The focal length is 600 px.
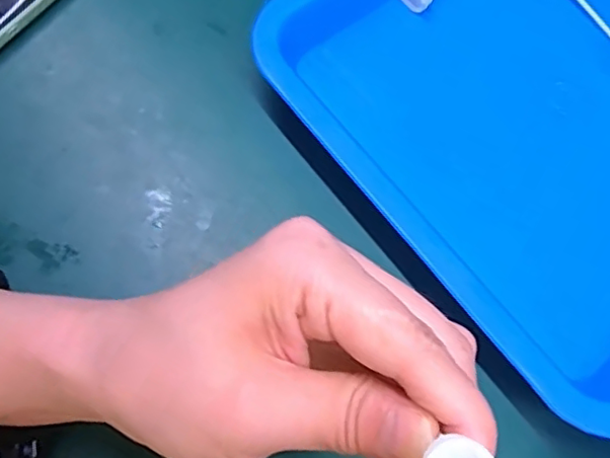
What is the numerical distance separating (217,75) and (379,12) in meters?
0.098

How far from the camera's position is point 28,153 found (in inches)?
12.28

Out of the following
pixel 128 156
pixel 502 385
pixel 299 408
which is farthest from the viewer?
pixel 128 156

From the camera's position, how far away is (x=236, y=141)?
31.8cm

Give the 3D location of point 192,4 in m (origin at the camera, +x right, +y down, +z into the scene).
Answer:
(-0.064, -0.127, 0.335)

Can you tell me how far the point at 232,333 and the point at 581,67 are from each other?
0.911ft

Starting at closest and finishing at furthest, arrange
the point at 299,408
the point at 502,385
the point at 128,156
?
the point at 299,408
the point at 502,385
the point at 128,156

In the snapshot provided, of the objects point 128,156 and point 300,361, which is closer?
point 300,361

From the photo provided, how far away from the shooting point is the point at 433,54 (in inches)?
13.19

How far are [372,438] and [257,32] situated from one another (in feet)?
0.689

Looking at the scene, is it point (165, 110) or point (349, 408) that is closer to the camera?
point (349, 408)

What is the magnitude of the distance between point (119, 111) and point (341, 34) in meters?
0.127

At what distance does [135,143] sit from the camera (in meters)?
0.316

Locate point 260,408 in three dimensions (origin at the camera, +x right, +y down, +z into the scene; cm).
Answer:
(-1.1, 4.5, 15.3)

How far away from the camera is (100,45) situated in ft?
1.076

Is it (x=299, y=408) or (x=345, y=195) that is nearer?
(x=299, y=408)

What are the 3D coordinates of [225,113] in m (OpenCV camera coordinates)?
(-0.043, -0.062, 0.321)

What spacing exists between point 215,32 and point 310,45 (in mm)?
60

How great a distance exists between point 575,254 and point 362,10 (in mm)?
170

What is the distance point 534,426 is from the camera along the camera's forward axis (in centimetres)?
28.1

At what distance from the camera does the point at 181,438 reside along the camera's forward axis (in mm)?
158

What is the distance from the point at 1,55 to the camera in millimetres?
318

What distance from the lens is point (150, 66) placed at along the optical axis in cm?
32.4
